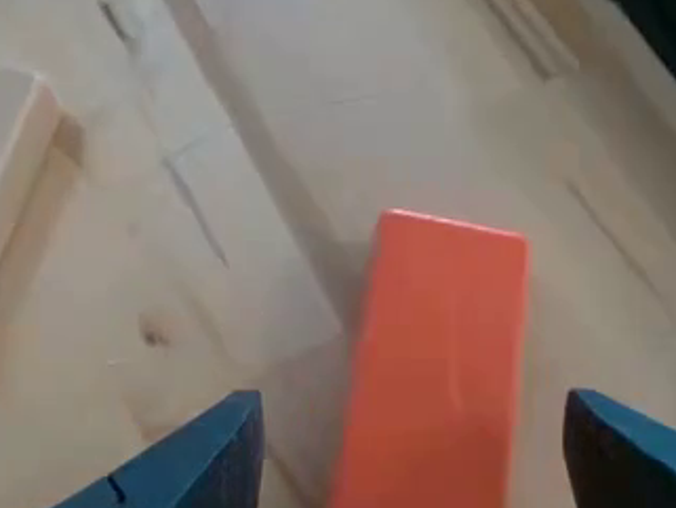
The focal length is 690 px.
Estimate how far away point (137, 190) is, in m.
0.142
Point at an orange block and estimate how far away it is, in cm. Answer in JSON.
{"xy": [424, 458], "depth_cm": 11.5}
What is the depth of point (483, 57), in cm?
15.9
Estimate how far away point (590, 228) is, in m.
0.148
